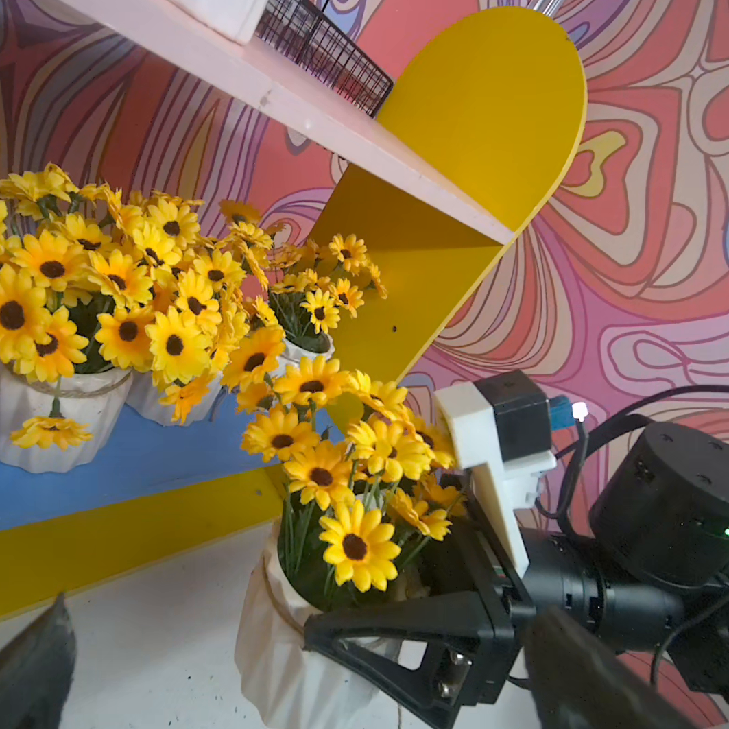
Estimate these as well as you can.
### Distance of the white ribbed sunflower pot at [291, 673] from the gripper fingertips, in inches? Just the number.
6.5

